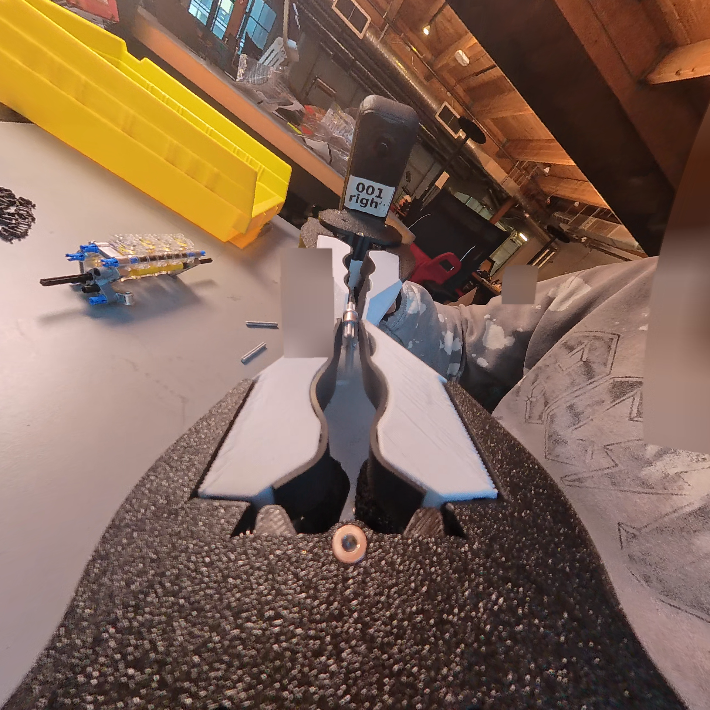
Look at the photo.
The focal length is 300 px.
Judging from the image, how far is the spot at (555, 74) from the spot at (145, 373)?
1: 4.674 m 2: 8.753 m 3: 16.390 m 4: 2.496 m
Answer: 1
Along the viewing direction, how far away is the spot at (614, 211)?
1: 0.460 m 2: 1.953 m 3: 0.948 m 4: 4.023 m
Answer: 4
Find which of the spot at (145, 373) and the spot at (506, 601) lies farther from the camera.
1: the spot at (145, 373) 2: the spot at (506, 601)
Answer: 1
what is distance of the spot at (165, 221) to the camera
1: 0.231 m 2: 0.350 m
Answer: 2
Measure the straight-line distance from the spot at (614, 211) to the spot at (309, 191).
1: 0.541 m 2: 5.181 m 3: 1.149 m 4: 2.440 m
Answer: 2
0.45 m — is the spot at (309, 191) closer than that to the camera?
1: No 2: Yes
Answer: 1
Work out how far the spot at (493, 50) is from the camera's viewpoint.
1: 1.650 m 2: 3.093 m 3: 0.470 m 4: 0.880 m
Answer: 2
